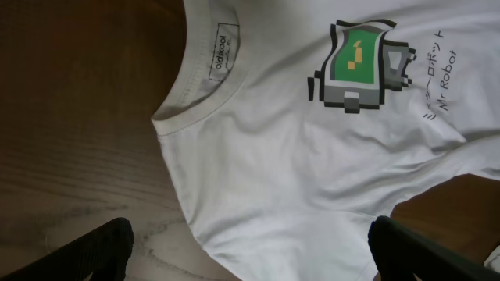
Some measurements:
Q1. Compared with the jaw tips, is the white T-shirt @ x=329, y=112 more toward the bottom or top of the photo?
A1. Top.

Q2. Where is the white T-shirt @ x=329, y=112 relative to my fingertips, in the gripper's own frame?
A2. Right: 3.5 in, down: 1.0 in, forward: 8.0 in.

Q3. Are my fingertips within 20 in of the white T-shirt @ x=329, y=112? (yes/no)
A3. Yes.

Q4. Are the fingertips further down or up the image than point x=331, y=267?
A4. Up.

